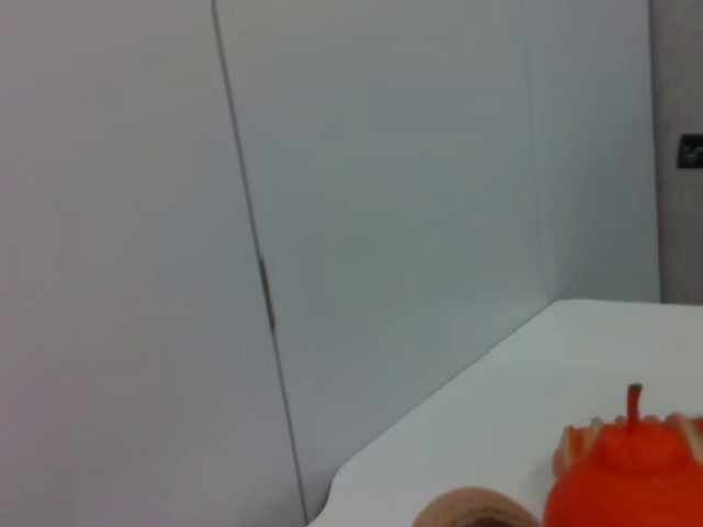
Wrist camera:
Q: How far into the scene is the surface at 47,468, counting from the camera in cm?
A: 30.0 centimetres
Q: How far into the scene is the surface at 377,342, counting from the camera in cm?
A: 45.5 centimetres
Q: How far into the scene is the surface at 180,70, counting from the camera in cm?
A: 32.9 centimetres
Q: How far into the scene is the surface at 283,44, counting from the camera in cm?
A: 37.3 centimetres
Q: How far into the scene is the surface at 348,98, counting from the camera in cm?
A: 41.2 centimetres
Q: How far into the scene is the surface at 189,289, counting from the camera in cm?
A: 34.3 centimetres
